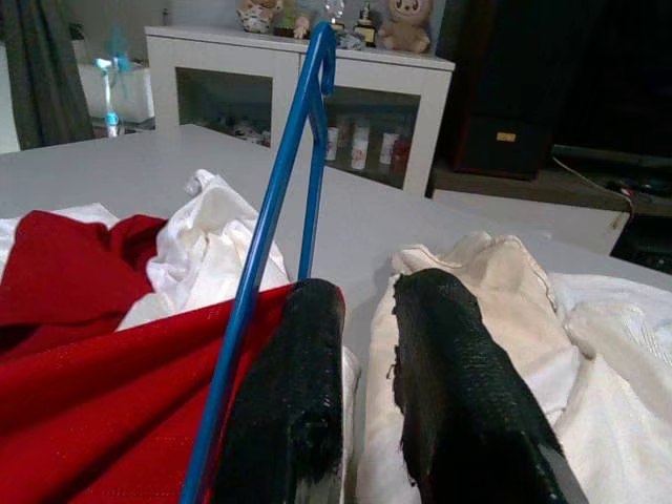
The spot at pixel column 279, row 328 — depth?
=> 3.1 inches
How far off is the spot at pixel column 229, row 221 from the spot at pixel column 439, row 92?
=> 35.9 inches
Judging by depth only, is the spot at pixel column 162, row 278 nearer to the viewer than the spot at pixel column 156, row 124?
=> yep
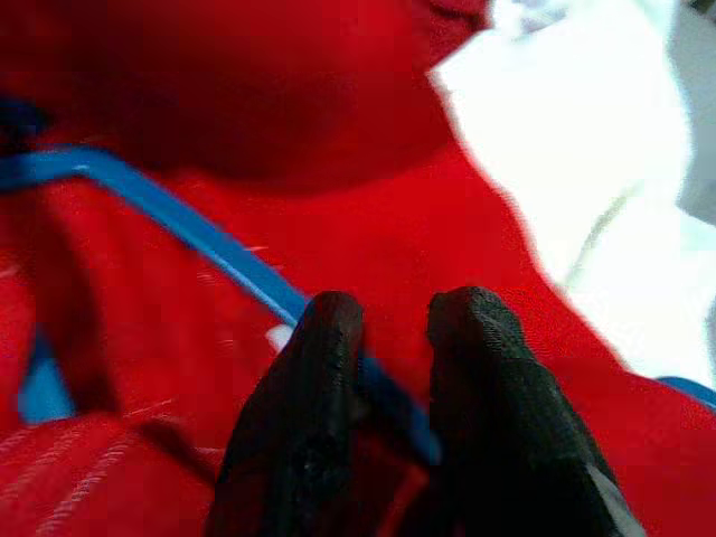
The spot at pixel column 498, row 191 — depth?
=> 6.5 inches
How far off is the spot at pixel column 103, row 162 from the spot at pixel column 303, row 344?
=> 3.2 inches
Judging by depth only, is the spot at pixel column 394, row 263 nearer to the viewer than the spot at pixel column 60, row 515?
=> nope
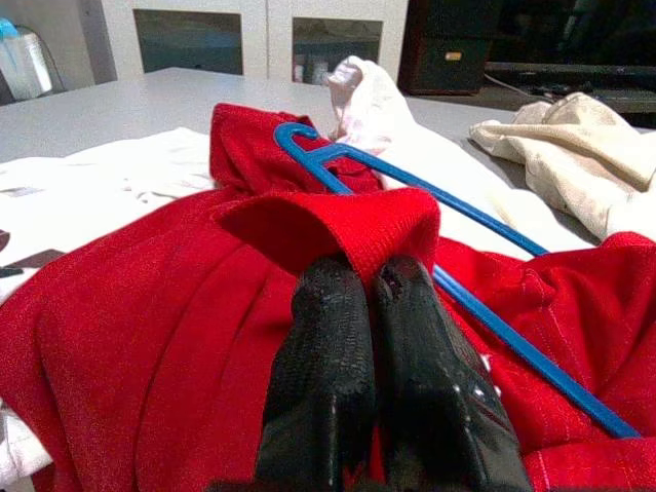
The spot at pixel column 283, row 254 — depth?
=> 4.3 inches
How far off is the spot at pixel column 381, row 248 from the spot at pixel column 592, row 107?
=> 22.1 inches
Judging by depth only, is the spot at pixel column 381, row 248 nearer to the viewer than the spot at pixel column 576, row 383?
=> yep
